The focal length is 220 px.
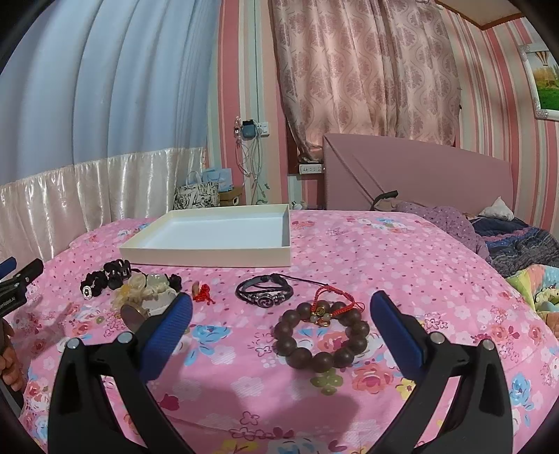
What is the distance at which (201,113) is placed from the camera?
3.946 ft

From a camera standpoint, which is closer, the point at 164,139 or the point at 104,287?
the point at 104,287

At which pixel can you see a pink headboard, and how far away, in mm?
(419, 175), 1211 mm

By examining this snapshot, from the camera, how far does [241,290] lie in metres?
0.272

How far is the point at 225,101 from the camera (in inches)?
48.46

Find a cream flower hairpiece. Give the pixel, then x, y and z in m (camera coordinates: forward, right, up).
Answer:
(143, 292), at (0.209, -0.161, -0.074)

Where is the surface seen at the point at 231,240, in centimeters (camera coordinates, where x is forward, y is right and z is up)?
(43.1, -9.8, -2.3)

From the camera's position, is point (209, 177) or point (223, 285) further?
point (209, 177)

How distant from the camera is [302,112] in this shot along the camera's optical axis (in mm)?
1200

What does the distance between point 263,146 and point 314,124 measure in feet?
1.180

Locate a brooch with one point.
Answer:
[93,284]

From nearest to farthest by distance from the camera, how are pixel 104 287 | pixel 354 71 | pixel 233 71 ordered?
pixel 104 287
pixel 354 71
pixel 233 71

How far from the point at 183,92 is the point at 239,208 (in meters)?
0.796

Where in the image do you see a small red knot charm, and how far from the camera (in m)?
(203, 293), 0.258 m

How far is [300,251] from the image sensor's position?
0.373m

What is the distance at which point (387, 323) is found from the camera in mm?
83

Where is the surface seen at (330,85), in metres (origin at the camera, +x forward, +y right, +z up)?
(1.126, 0.321, 0.915)

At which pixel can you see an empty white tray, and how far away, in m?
[210, 257], 0.327 m

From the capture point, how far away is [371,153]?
121.9 centimetres

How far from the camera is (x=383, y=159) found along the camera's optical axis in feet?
3.999

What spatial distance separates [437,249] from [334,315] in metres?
0.278

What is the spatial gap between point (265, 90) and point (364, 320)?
1.417 m

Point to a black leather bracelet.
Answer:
(265,295)
